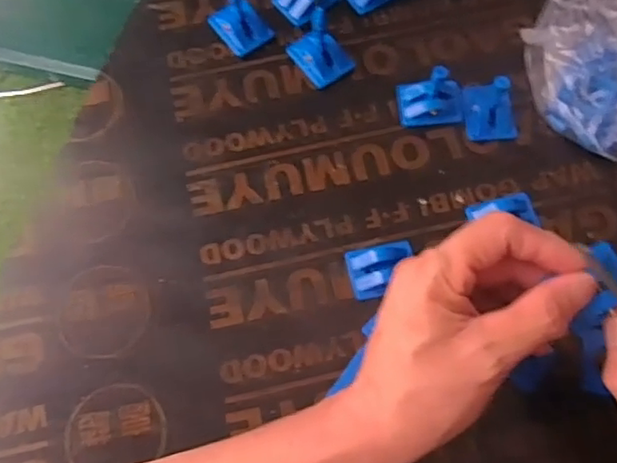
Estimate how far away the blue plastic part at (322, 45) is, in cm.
45.5
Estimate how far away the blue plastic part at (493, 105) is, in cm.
44.6
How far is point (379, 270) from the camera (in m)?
0.413
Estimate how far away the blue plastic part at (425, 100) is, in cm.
44.4
